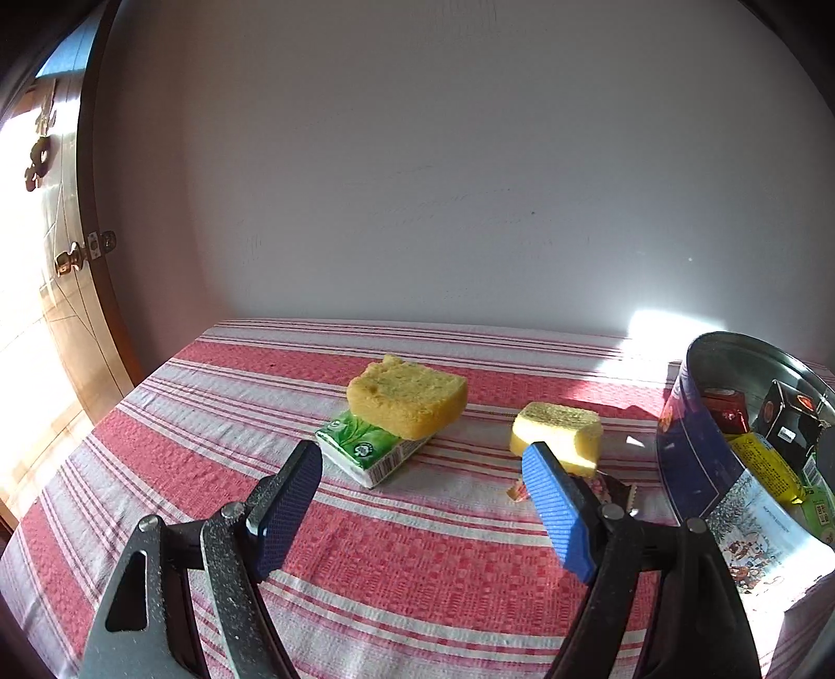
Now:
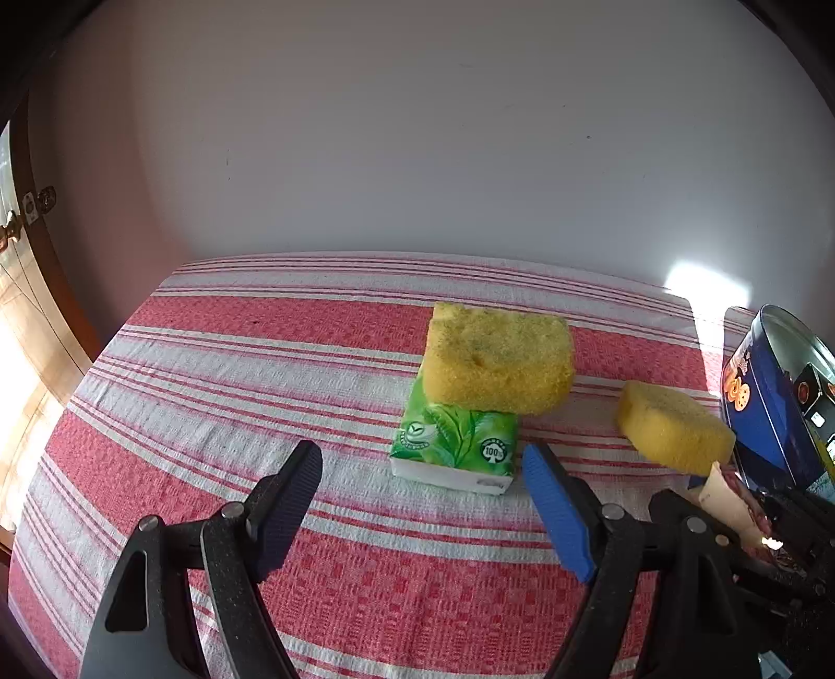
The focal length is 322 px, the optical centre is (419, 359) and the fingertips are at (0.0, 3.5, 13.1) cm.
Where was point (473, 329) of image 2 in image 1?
[390, 373]
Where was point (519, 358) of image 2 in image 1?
[400, 393]
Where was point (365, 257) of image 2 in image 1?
[360, 325]
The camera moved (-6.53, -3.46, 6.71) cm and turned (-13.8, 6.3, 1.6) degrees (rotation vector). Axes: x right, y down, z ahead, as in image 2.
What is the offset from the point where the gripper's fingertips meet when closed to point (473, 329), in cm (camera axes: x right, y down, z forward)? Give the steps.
In image 1: (390, 373)
Lens distortion: small
With the camera's turn undone = (390, 373) rotated by (13.8, -6.3, -1.6) degrees = (352, 295)
Disparity in x = 352 − 473 = -121 px
Pixels from centre = 352 − 419 = -67 px
Depth = (focal length × move right − pixels from centre × move ahead) / disparity = (322 × (-6.53) − (-67) × 6.71) / (-121) = (-2102.66 − (-449.57)) / (-121) = -1653.09 / (-121) = 13.7 cm
Right of the camera = (x − centre x) × depth / focal length = (473 − 419) × 13.7 / 322 = 2.3 cm
Down from the camera = (y − centre y) × depth / focal length = (329 − 359) × 13.7 / 322 = -1.3 cm
From the fingertips = (right, down, depth) − fingertips = (2.3, -1.3, 13.7) − (0.0, 3.5, 13.1) = (2.3, -4.8, 0.6) cm
Between the fingers? no
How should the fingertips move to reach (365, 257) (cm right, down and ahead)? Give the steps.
In image 1: (360, 325)
Lens distortion: small
With the camera's turn undone = (360, 325) rotated by (13.8, -6.3, -1.6) degrees = (316, 243)
Disparity in x = 316 − 365 = -49 px
Pixels from centre = 316 − 419 = -103 px
Depth = (focal length × move right − pixels from centre × move ahead) / disparity = (322 × (-6.53) − (-103) × 6.71) / (-49) = (-2102.66 − (-691.13)) / (-49) = -1411.53 / (-49) = 28.8 cm
Right of the camera ≈ -5.1 cm
Down from the camera ≈ -9.5 cm
From the fingertips = (right, down, depth) − fingertips = (-5.1, -9.5, 28.8) − (0.0, 3.5, 13.1) = (-5.1, -13.0, 15.7) cm
Between the fingers? no
